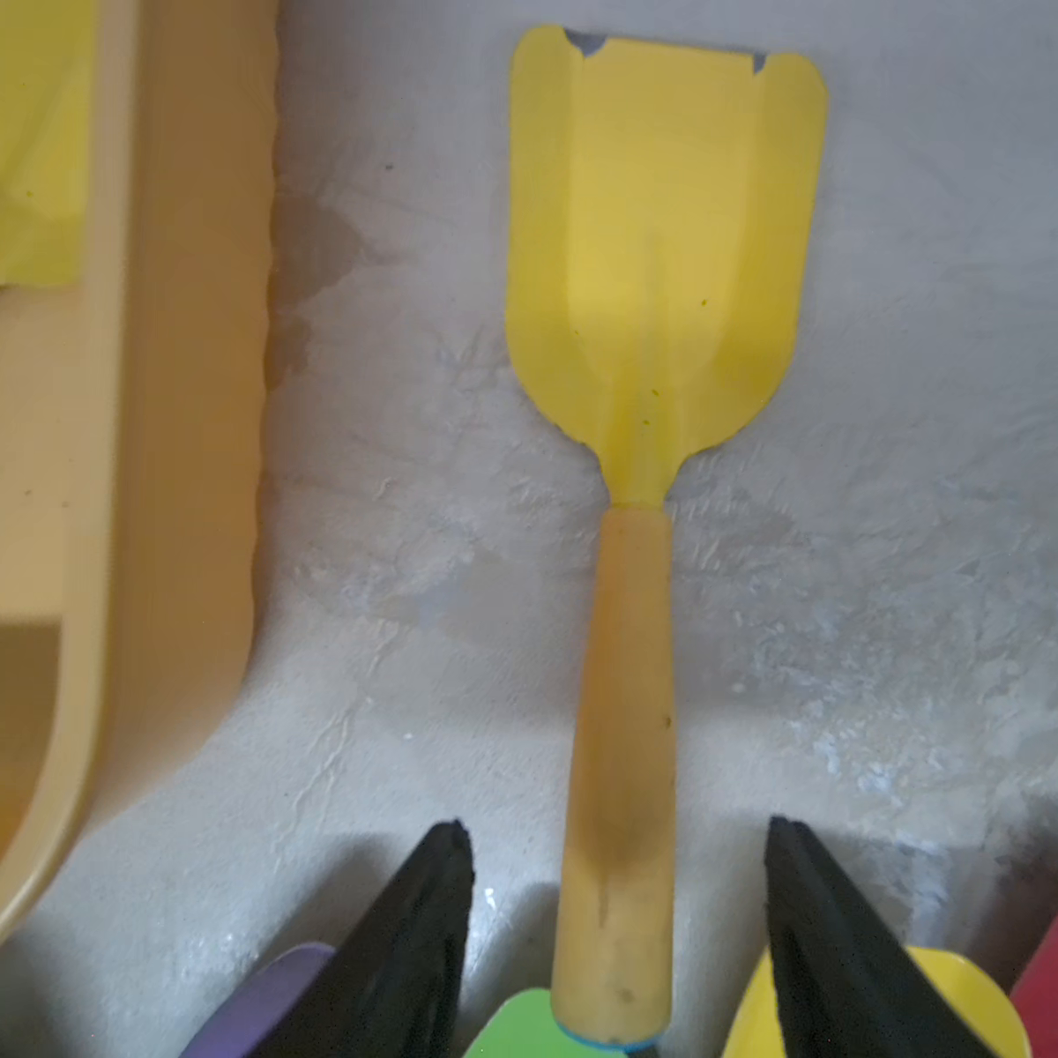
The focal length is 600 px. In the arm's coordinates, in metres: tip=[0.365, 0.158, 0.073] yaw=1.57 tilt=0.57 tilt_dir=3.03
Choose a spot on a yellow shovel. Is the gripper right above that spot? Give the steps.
Yellow shovel: pixel (664, 145)
Going straight down, the gripper lands at: (609, 802)
Gap right in the image ≈ 0.013 m
Gap up in the image ≈ 0.141 m
Image right, in the arm's axes = (cos(yaw), sin(yaw)) = (cos(1.57), sin(1.57)) = (0.001, 1.000)
Image up, in the arm's axes = (-sin(yaw), cos(yaw)) = (-1.000, 0.001)
Move = gap right × image right + gap up × image up = 0.013 × (0.001, 1.000) + 0.141 × (-1.000, 0.001) = (-0.141, 0.013) m
Target = tip + move = (0.365, 0.158) + (-0.141, 0.013) = (0.224, 0.171) m
Length of the move = √((-0.141)² + 0.013²) = 0.142 m
Lined up (within 0.02 m)? 0.142 ≥ 0.02, so no
